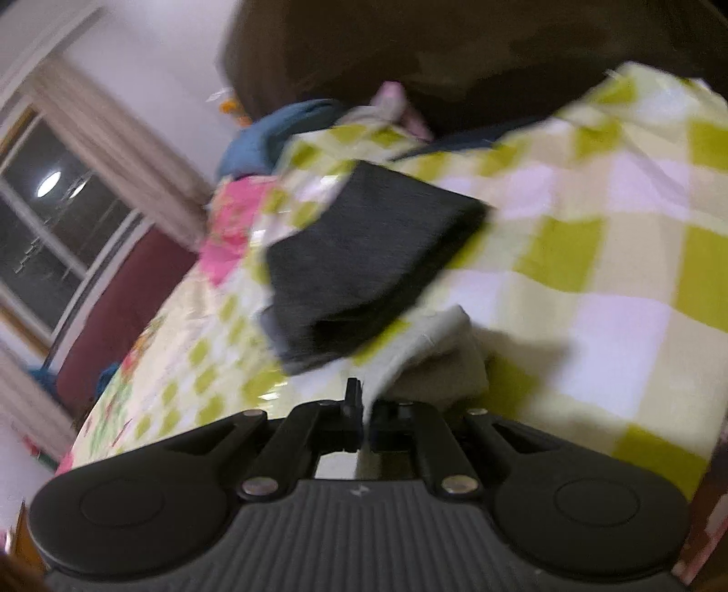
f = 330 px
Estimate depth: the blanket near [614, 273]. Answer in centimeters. 14.5 cm
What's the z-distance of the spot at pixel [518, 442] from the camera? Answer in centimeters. 7.3 cm
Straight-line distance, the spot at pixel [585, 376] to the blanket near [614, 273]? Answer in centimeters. 6.1 cm
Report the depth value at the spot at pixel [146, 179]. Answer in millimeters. 1741 mm
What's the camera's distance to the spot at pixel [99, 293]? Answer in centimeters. 185.7 cm
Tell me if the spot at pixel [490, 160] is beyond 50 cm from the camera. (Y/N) N
